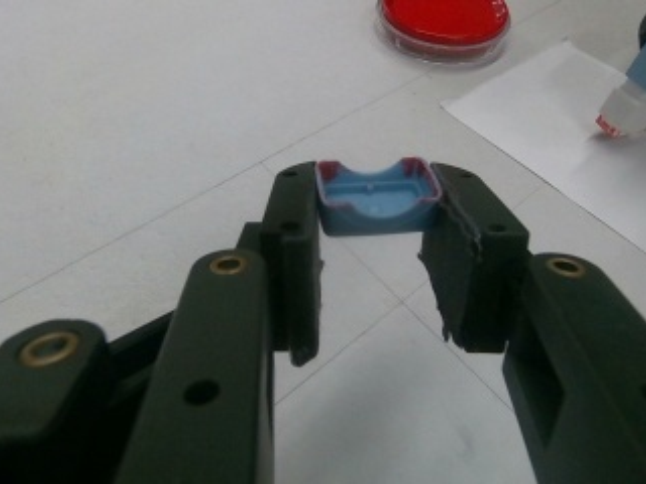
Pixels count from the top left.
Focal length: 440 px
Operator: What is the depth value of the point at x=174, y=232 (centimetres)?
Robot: 18.1 cm.
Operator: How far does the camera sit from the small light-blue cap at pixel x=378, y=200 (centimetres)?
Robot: 8.5 cm.
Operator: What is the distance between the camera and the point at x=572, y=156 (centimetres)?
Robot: 20.8 cm.
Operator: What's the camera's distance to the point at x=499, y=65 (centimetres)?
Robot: 24.9 cm.
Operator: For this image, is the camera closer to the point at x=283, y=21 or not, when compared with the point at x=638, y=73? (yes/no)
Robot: No.
